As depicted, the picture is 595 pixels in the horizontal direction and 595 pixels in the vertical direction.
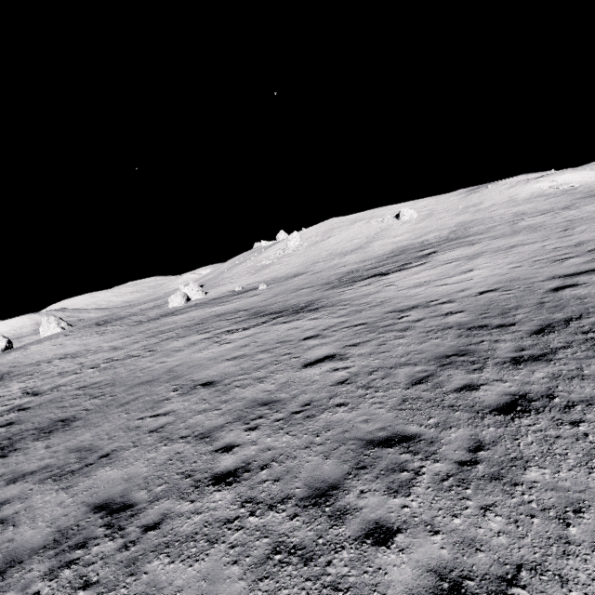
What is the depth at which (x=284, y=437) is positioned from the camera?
22.6 feet

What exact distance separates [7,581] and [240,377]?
7125 mm

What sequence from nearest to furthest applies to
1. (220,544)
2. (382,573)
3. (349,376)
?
(382,573)
(220,544)
(349,376)

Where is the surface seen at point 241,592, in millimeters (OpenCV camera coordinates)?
(-723, 3792, 3822)

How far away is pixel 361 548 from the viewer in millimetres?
3951

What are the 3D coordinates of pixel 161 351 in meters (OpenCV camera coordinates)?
(-9.01, 3.60, 19.67)

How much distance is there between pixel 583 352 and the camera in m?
6.95

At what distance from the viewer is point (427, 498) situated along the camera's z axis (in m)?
4.40

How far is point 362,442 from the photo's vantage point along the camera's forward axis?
5.98m

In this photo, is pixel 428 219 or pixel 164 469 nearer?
pixel 164 469

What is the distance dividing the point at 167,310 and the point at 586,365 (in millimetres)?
47269

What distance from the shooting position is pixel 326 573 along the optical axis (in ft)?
12.4

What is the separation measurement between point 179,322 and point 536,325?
2959cm

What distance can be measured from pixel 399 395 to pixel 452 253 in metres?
22.2

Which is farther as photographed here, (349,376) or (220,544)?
(349,376)

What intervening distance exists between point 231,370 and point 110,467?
540cm

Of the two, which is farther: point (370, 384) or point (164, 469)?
point (370, 384)

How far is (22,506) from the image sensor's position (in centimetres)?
701

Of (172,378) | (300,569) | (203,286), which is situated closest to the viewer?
(300,569)

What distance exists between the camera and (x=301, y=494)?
5.12m

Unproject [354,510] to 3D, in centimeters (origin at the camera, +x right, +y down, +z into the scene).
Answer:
(87, 325, 453)

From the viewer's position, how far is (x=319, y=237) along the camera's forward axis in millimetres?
64500

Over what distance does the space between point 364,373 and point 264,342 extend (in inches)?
285
